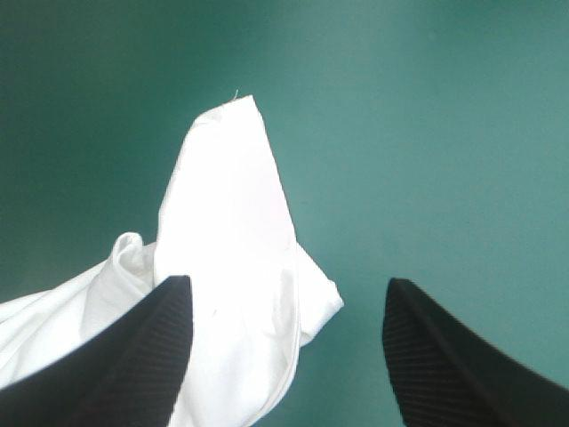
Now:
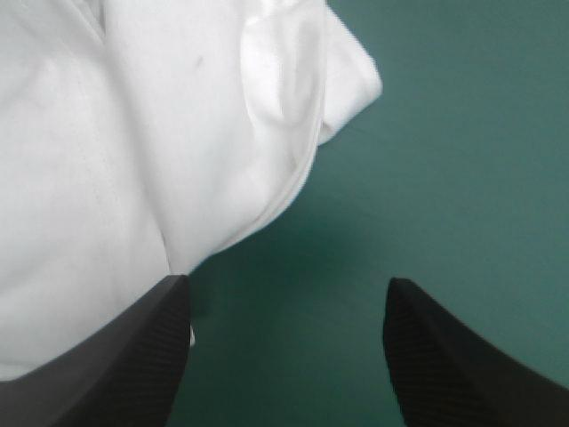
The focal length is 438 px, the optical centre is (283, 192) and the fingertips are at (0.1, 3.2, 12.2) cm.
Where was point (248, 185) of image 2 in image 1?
[253, 386]
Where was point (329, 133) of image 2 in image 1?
[307, 338]
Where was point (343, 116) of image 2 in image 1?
[317, 325]
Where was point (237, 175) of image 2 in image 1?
[244, 381]
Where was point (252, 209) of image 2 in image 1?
[257, 403]
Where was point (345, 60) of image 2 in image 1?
[315, 287]
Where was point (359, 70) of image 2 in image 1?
[325, 294]
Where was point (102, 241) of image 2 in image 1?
out of view
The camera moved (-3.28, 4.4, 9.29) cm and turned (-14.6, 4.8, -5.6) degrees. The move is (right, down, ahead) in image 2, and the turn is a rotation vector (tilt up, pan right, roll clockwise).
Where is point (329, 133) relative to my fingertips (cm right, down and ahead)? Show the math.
Match in image 1: (307, 338)
Lens distortion: small
Corrected for the turn = (307, 338) rotated by (14.6, -4.8, 5.6) degrees = (262, 221)
Shift in y = 221 - 133 = 88 px
Pixels from centre = 221 - 192 = 29 px
Depth = (focal length × move down - pixels from centre × move ahead) / shift = (438 × 4.4 - 29 × 9.29) / 88 = (1927.2 - 269.41) / 88 = 1657.79 / 88 = 18.8 cm
Right of the camera = (x - centre x) × depth / focal length = (329 - 283) × 18.8 / 438 = 2.0 cm
Down from the camera = (y - centre y) × depth / focal length = (133 - 192) × 18.8 / 438 = -2.5 cm
From the fingertips = (right, down, depth) - fingertips = (2.0, -2.5, 18.8) - (0.1, 3.2, 12.2) = (1.9, -5.7, 6.6) cm
Between the fingers? no
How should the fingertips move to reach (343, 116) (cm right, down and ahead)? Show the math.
Match in image 1: (317, 325)
Lens distortion: small
Corrected for the turn = (317, 325) rotated by (14.6, -4.8, 5.6) degrees = (272, 210)
Shift in y = 210 - 116 = 94 px
Pixels from centre = 210 - 192 = 18 px
Depth = (focal length × move down - pixels from centre × move ahead) / shift = (438 × 4.4 - 18 × 9.29) / 94 = (1927.2 - 167.22) / 94 = 1759.98 / 94 = 18.7 cm
Right of the camera = (x - centre x) × depth / focal length = (343 - 283) × 18.7 / 438 = 2.6 cm
Down from the camera = (y - centre y) × depth / focal length = (116 - 192) × 18.7 / 438 = -3.2 cm
From the fingertips = (right, down, depth) - fingertips = (2.6, -3.2, 18.7) - (0.1, 3.2, 12.2) = (2.5, -6.4, 6.5) cm
Between the fingers? no
